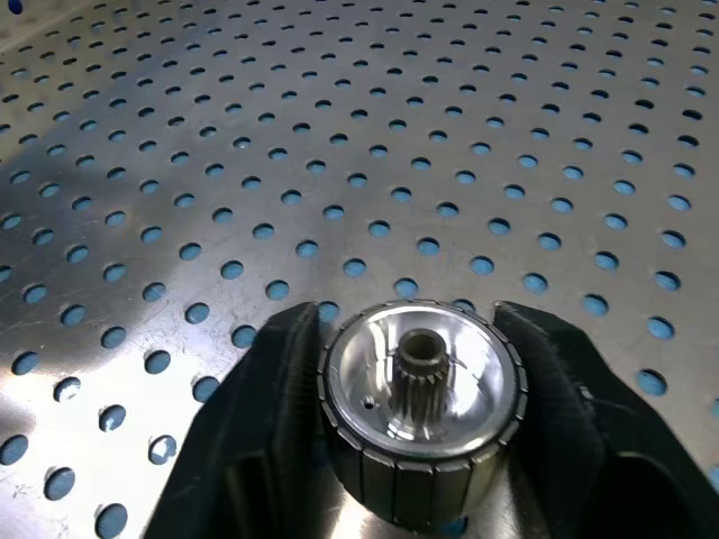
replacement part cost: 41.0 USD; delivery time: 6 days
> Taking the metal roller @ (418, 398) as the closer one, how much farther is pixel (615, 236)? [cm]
Around 4.5 cm.
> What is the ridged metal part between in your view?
Two black gripper fingers
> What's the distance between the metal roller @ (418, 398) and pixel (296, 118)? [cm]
Around 12.0 cm.
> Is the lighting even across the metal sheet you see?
No, some patches of the sheet are bright with glare while others are darker.
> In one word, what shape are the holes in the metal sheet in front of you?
Round
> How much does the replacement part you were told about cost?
The replacement part costs 41.0 USD.
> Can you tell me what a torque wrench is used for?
A torque wrench is used to tighten a bolt or nut to a specific torque.
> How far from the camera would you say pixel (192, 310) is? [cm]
Around 11.8 cm.
